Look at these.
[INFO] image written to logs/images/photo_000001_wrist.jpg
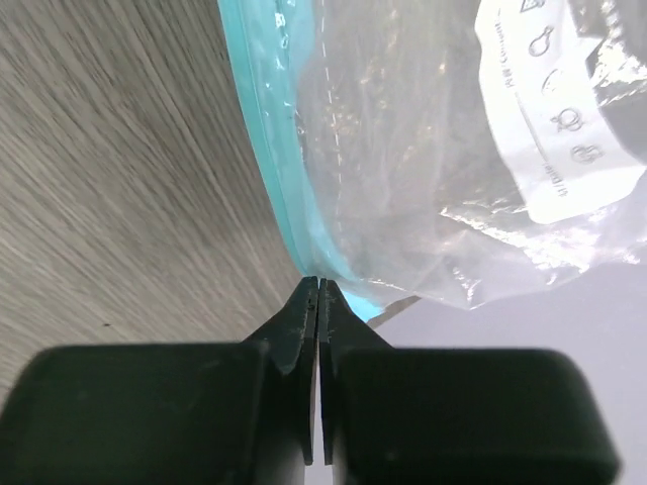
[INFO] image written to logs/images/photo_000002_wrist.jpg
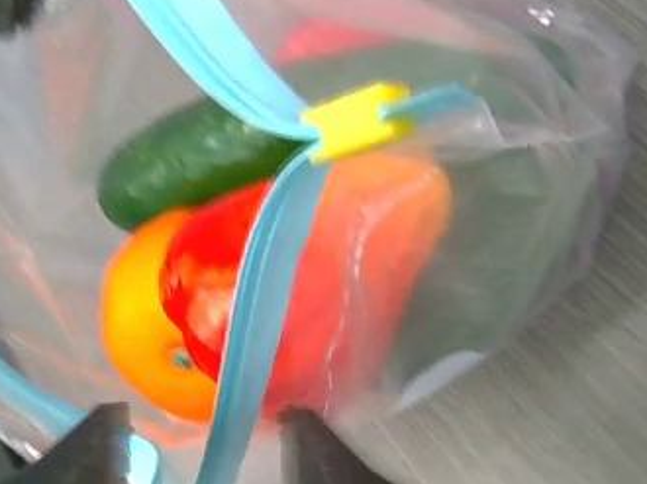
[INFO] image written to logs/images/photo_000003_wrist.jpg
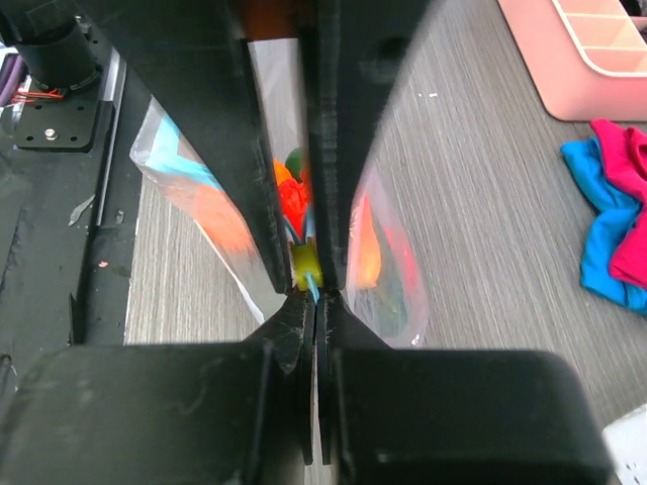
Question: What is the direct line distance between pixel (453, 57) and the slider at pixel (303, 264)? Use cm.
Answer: About 51.0 centimetres.

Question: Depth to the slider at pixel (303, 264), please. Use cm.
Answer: Estimated at 12.4 centimetres.

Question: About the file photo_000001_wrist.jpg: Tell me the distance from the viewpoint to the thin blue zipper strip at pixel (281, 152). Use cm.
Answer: That's 15.0 centimetres.

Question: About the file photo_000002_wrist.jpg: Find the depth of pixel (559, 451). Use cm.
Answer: Depth: 29.4 centimetres.

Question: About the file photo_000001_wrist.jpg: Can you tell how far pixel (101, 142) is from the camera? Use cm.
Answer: Approximately 12.7 centimetres.

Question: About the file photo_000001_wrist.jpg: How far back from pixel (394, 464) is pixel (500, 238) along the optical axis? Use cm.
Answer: Pixel (500, 238) is farther by 18.0 centimetres.

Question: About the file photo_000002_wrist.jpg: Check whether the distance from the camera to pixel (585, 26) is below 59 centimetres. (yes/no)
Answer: Yes.

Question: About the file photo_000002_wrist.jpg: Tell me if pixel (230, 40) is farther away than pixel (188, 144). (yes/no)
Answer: No.

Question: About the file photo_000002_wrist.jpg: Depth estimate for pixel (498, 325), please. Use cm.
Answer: Roughly 30.2 centimetres from the viewpoint.

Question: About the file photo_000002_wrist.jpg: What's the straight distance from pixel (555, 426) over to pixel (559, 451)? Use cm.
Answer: Around 1.0 centimetres, point to point.

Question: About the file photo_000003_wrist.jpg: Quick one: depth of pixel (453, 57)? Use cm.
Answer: 52.8 centimetres.

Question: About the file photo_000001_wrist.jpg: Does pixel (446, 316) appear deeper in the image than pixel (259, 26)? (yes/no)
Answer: Yes.

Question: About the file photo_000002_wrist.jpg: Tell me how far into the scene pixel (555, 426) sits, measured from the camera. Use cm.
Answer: About 29.6 centimetres from the camera.

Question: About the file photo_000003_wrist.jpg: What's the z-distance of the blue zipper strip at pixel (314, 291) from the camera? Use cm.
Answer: Roughly 12.6 centimetres from the viewpoint.

